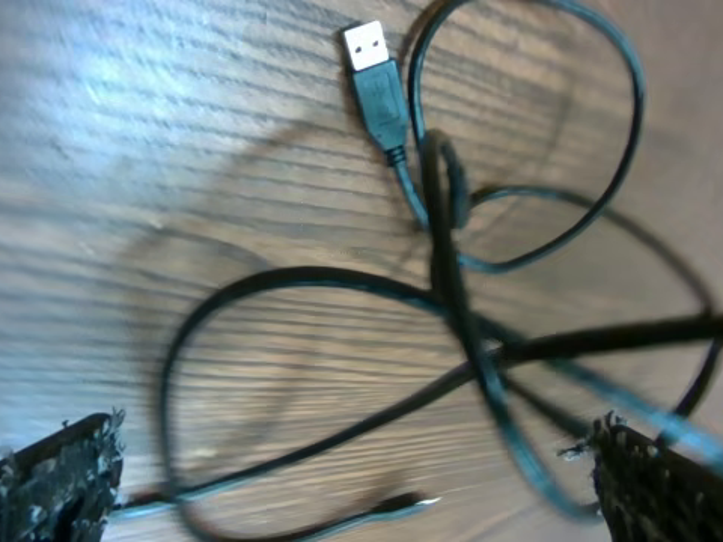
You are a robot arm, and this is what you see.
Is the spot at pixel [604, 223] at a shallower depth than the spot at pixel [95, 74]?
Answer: No.
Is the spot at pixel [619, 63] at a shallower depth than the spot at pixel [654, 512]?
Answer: No.
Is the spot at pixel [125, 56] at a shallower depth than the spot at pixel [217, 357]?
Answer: Yes.
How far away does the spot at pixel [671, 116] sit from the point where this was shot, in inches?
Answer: 12.1
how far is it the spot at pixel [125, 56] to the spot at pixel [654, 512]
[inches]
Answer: 6.0
